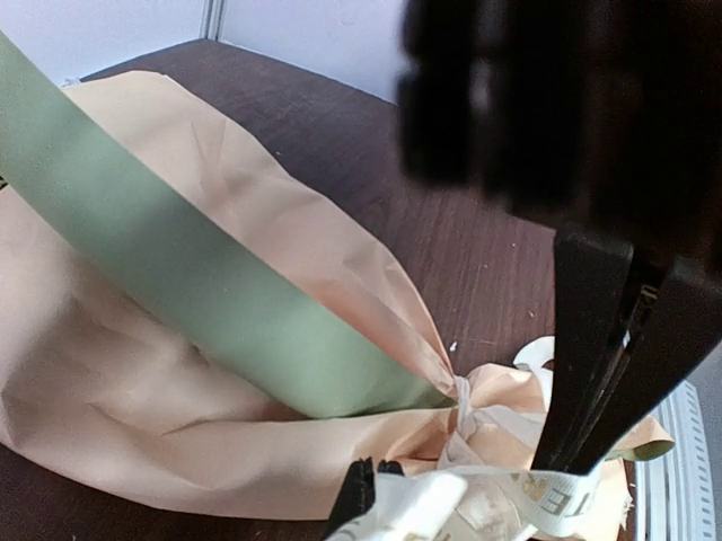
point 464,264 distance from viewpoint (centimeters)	31
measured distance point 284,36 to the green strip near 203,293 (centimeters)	64
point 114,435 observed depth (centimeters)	11
